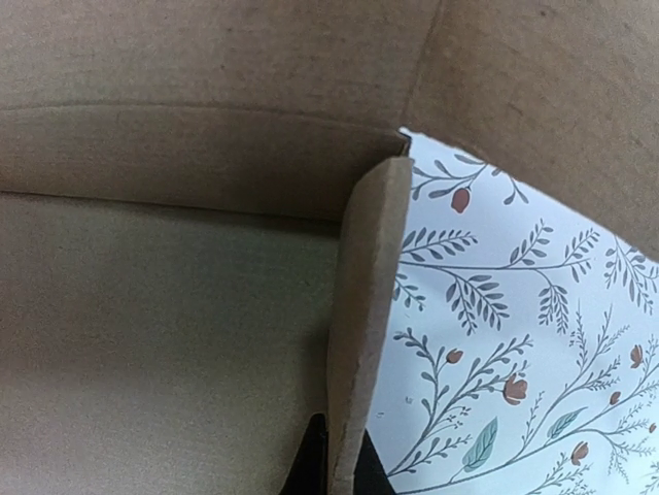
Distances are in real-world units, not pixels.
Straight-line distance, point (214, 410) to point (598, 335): 16cm.
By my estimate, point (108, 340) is 11cm from the camera.
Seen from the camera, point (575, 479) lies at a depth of 11cm.
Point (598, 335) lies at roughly 13cm from the camera.
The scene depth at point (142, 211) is 12cm.
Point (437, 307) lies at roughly 12cm from the camera.
